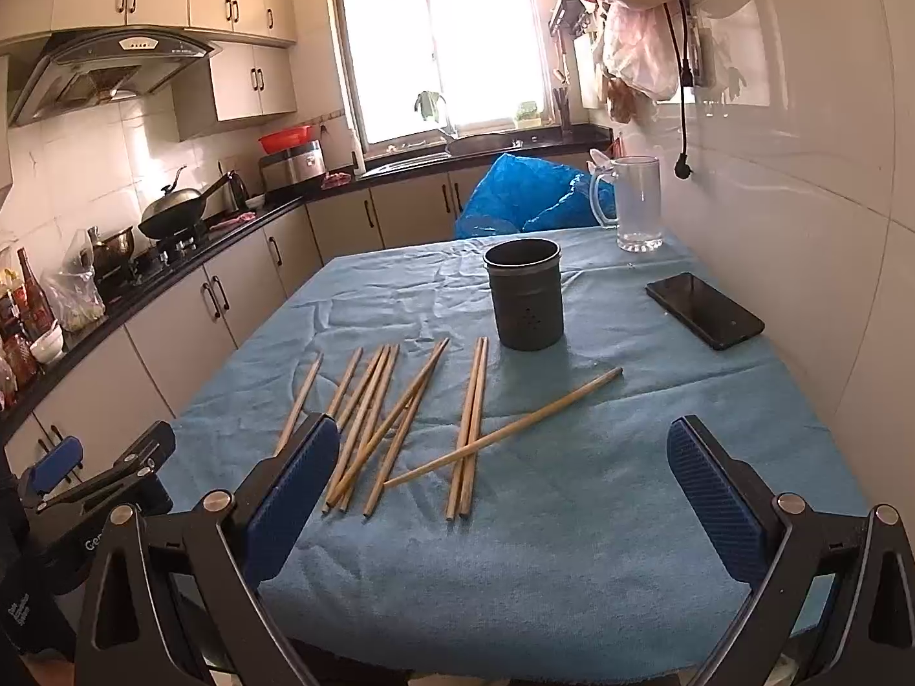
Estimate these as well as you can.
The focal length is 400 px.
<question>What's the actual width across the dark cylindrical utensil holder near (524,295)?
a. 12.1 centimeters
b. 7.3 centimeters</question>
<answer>b. 7.3 centimeters</answer>
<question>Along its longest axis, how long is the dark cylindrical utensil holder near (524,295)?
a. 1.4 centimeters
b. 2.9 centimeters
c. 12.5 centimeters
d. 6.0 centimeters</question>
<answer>c. 12.5 centimeters</answer>
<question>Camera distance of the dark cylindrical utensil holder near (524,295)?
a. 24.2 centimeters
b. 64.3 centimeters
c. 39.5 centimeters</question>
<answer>c. 39.5 centimeters</answer>
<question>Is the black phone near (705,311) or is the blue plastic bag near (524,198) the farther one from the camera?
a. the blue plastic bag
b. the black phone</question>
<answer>a. the blue plastic bag</answer>
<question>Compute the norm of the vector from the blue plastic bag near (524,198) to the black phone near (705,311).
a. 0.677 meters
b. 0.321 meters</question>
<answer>a. 0.677 meters</answer>
